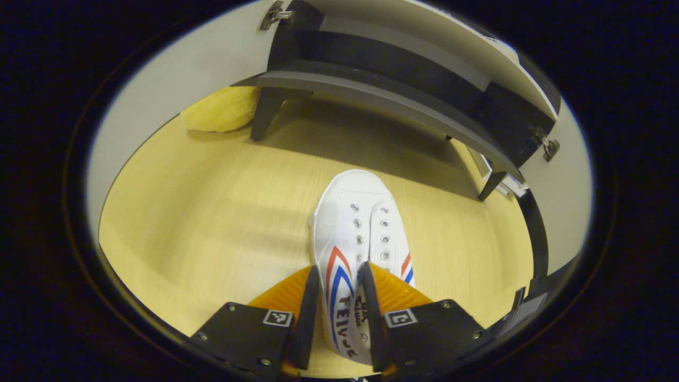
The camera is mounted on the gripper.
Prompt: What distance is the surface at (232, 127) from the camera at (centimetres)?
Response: 23.0

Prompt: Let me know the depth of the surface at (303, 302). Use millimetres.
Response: 84

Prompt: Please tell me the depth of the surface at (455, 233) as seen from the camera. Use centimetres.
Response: 22.2

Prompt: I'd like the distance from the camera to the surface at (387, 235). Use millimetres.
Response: 154

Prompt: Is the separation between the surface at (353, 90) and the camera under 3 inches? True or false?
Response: false

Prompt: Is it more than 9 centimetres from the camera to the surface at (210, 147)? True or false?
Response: true

